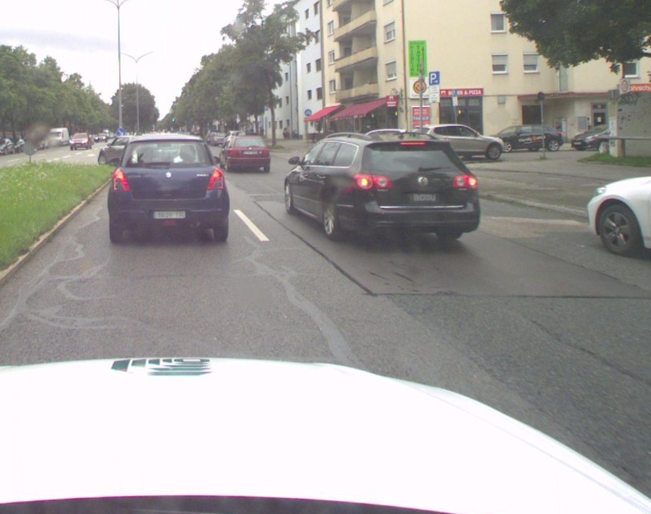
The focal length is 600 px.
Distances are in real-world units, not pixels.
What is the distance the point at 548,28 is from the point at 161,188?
1666 cm

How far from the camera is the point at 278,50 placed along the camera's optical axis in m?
43.2

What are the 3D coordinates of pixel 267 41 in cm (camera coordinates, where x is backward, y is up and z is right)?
(-4373, 1566, -408)

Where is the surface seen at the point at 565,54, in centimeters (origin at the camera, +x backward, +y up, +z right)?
(-2534, 772, 881)

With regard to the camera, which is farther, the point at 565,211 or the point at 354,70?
the point at 354,70

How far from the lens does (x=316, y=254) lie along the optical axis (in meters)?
7.82

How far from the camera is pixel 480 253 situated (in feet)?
26.4

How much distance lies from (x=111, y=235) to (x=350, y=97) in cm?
4594

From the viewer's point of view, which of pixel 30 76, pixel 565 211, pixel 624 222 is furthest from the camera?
pixel 30 76

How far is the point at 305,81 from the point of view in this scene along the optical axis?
217 feet

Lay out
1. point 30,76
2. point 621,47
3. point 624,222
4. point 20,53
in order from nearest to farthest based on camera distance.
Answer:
1. point 624,222
2. point 621,47
3. point 30,76
4. point 20,53

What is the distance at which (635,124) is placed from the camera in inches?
880

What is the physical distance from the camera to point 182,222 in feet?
25.9

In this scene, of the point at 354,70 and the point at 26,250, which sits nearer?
the point at 26,250

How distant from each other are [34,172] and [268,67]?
28.4m

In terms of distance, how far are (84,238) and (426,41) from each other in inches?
1474

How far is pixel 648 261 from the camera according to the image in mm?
8274

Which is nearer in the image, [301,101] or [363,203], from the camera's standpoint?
[363,203]

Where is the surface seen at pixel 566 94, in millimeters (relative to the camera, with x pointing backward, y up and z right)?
(-42446, 10390, 14547)

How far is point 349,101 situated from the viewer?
53.0m

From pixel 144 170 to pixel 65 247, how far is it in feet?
4.76

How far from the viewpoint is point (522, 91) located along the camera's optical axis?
43.9 meters

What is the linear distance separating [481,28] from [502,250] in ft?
124
